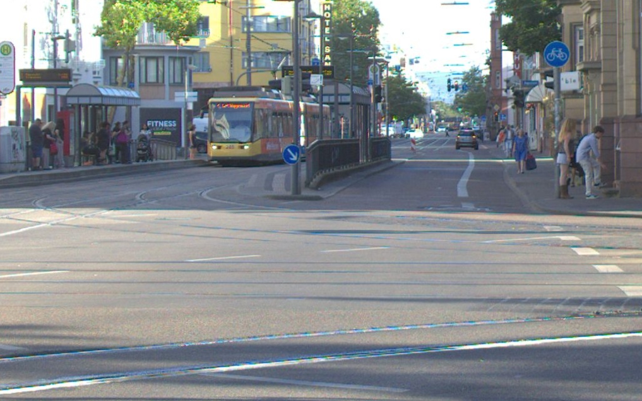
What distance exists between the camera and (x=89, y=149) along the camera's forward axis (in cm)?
7517

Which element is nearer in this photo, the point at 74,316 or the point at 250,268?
the point at 74,316

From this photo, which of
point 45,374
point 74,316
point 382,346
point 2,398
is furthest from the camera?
point 74,316

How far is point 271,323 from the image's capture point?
53.5ft

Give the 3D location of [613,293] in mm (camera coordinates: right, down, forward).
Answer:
(2583, 815, 19025)

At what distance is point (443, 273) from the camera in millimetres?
21729

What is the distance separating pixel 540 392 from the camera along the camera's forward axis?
1189 cm

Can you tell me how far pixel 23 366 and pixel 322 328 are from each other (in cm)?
288

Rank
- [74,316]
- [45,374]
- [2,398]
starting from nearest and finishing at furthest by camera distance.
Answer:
[2,398]
[45,374]
[74,316]

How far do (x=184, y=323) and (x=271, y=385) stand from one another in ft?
12.9

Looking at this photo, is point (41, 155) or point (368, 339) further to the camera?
point (41, 155)

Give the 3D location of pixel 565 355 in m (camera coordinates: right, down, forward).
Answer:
(1.56, 0.99, 13.81)

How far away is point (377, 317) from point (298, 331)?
1.03m

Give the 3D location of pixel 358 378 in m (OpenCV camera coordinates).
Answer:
(0.22, 1.04, 12.75)

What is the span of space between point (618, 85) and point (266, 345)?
132 feet

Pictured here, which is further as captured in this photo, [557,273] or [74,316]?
[557,273]

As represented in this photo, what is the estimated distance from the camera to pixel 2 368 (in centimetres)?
1348

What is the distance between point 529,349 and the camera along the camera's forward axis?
46.8ft

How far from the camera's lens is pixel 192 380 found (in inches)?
506

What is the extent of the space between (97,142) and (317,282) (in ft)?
193

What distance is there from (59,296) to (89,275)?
2.73 m

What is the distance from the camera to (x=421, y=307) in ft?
57.0

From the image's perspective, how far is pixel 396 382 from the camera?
495 inches
